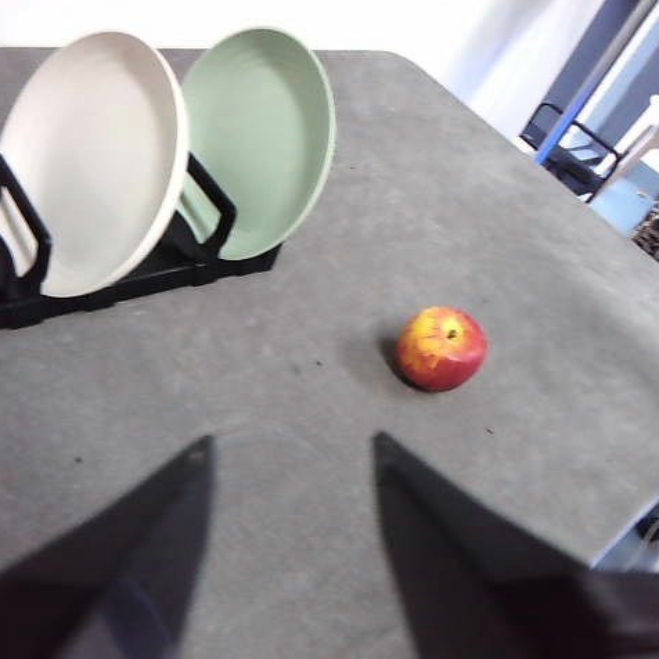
(1) What distance is the apple located at (442,344) from the camera at?
[A] 536 millimeters
[B] 261 millimeters
[C] 127 millimeters
[D] 1101 millimeters
Solution: [A]
(2) How far left/right must the TCP travel to sit in line with the apple located at (442,344)?
[A] 125 millimeters left
[B] 125 millimeters right
Solution: [B]
